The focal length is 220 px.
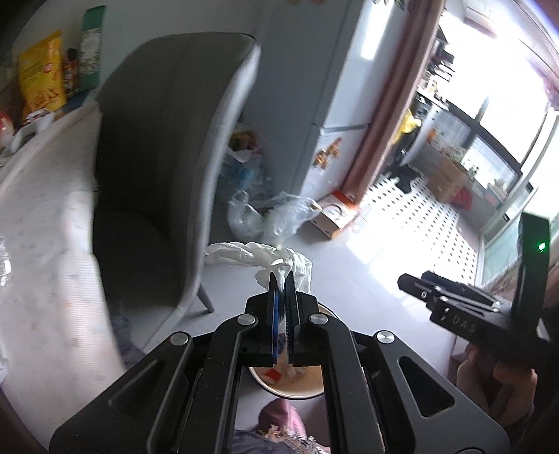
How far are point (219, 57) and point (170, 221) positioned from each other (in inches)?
11.62

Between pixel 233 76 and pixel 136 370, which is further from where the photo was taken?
pixel 233 76

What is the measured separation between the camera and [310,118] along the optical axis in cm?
76.7

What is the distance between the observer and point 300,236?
1.137m

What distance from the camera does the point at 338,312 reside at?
0.891 metres

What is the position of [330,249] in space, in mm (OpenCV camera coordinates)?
(274, 135, 1121)

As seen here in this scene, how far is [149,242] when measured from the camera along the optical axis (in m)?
0.440

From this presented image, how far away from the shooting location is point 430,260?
4.041 ft

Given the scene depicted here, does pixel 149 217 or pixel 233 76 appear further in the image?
pixel 149 217

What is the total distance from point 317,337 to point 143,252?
47.7cm

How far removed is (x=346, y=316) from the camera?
2.896 feet

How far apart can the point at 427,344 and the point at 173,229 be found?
1.270 metres

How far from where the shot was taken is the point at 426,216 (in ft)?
5.177

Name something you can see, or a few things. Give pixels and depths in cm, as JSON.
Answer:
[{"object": "crumpled white tissue", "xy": [265, 258], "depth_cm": 14.4}]

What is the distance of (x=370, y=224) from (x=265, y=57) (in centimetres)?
115.7

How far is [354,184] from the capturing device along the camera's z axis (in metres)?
1.247

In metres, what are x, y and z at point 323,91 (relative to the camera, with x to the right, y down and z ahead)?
(0.162, -0.483, 0.666)

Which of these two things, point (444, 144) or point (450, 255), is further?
point (444, 144)
